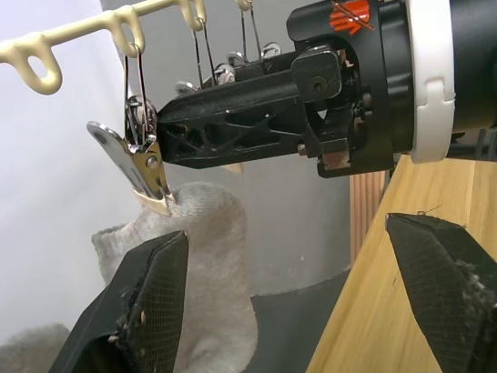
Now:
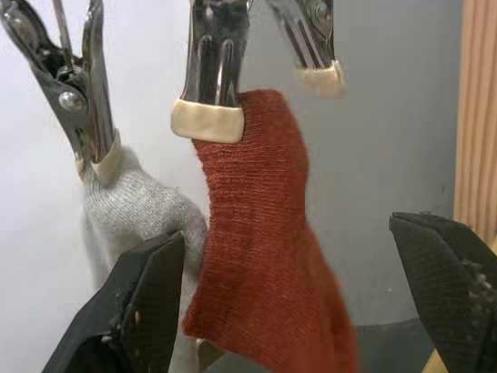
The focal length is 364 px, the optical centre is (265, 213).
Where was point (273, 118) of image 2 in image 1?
moved
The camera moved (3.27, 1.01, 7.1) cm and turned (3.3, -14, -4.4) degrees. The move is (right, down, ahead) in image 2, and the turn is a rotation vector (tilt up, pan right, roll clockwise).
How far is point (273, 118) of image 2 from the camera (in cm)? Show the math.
In image 1: it moved, so can't triangulate
Estimated depth ≈ 11.5 cm
